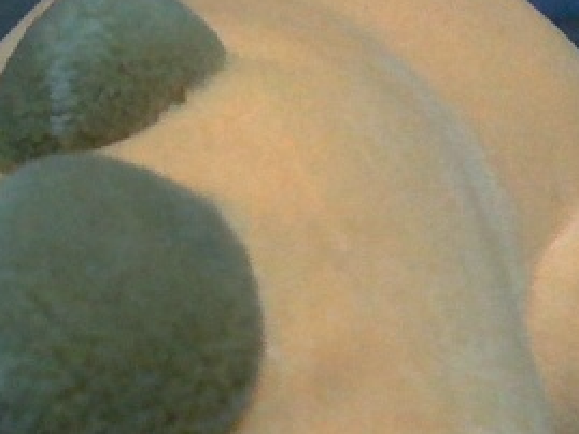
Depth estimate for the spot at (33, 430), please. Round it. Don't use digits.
six centimetres

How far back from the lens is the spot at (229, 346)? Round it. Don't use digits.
seven centimetres

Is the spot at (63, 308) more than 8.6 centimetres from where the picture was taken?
no

